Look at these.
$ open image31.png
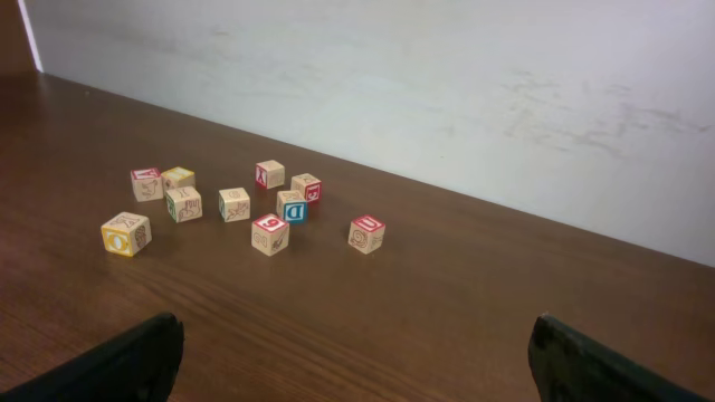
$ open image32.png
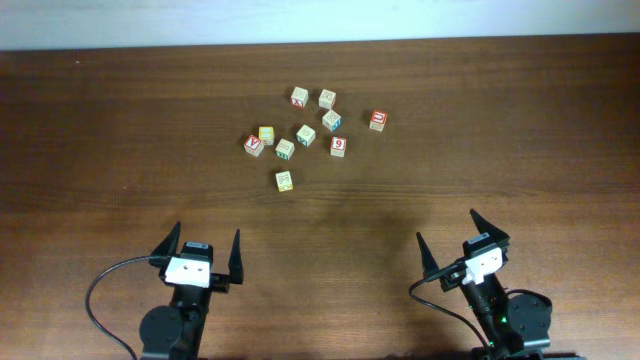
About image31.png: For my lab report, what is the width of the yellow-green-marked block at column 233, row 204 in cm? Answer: 3.5 cm or so.
